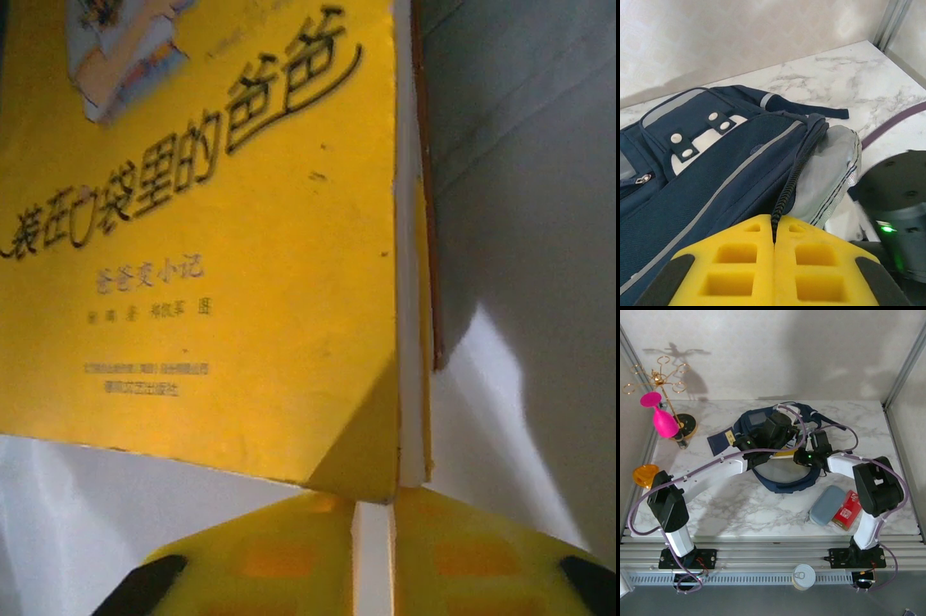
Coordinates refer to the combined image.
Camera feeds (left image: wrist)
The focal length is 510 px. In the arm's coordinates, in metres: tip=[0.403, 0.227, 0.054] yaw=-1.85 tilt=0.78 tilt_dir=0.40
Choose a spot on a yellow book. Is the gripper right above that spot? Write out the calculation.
Yellow book: pixel (205, 257)
Where the gripper would land: (447, 480)
Offset right in the image ≈ -0.033 m
Offset up in the image ≈ 0.049 m
Image right, in the arm's axes = (cos(yaw), sin(yaw)) = (cos(-1.85), sin(-1.85)) = (-0.276, -0.961)
Image up, in the arm's axes = (-sin(yaw), cos(yaw)) = (0.961, -0.276)
Move = offset right × image right + offset up × image up = -0.033 × (-0.276, -0.961) + 0.049 × (0.961, -0.276) = (0.056, 0.018) m
Goal = tip + move = (0.403, 0.227) + (0.056, 0.018) = (0.459, 0.245) m
Length of the move = √(0.056² + 0.018²) = 0.059 m
Lined up (within 0.02 m)? 0.059 ≥ 0.02, so no
